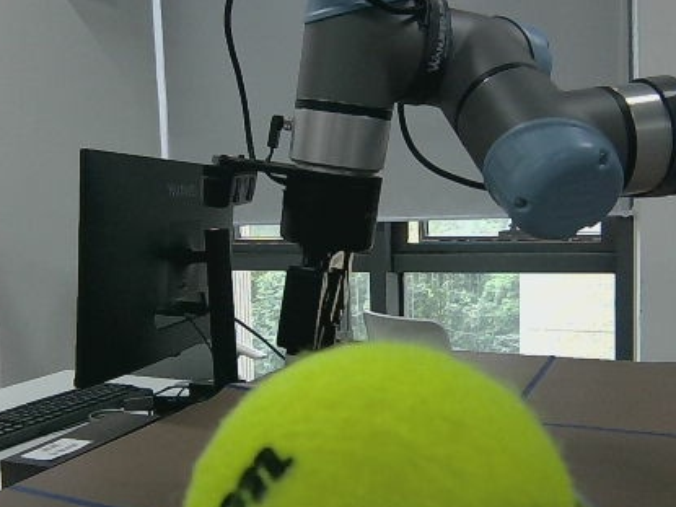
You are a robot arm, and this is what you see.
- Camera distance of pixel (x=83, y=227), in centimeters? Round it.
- 97 cm
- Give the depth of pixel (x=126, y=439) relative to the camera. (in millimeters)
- 864 mm
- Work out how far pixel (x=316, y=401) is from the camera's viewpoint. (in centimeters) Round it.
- 13 cm
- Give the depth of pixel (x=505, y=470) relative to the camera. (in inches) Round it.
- 5 in
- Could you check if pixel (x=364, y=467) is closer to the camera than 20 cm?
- Yep
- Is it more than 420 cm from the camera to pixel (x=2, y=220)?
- Nope
